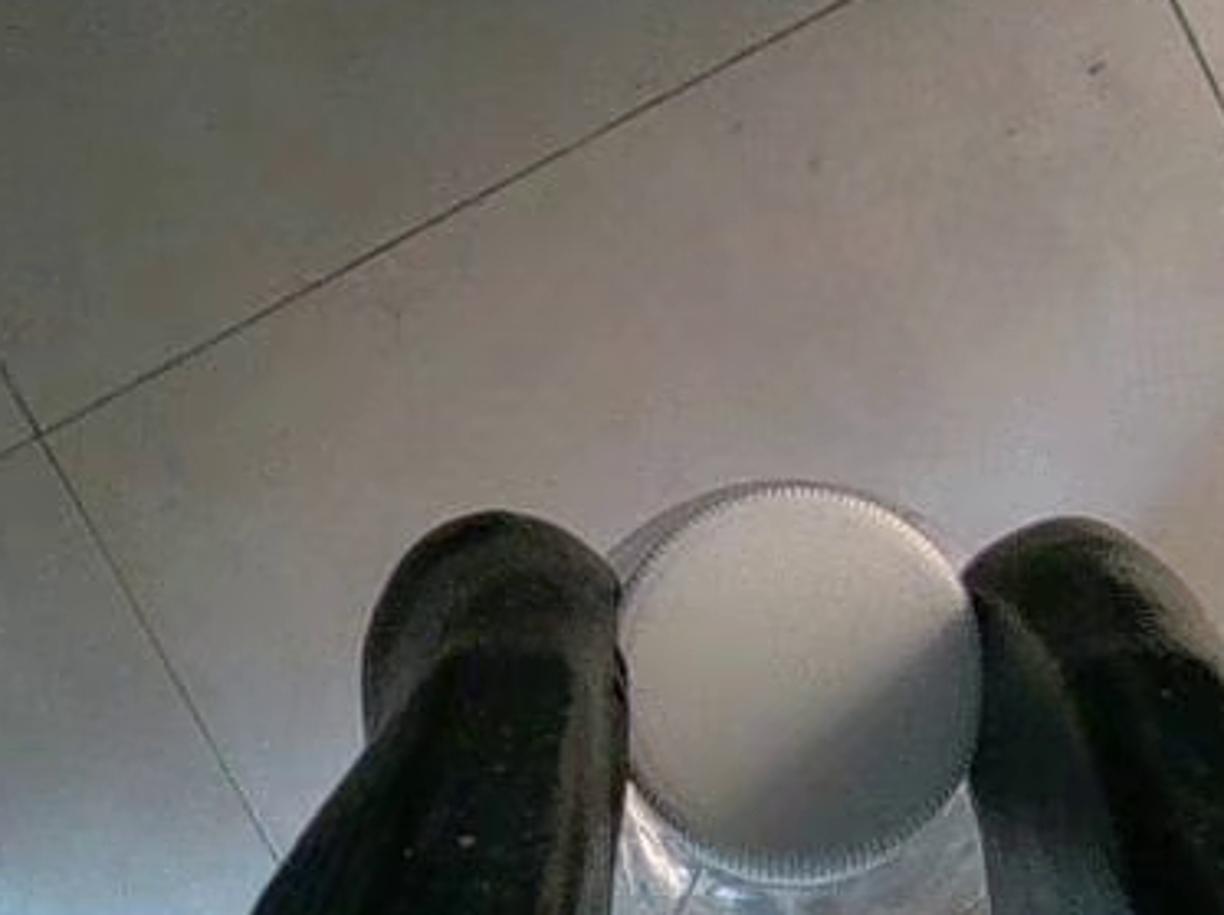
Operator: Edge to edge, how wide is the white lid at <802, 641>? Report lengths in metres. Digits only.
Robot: 0.025
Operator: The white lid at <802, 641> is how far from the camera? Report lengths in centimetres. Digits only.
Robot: 9.5
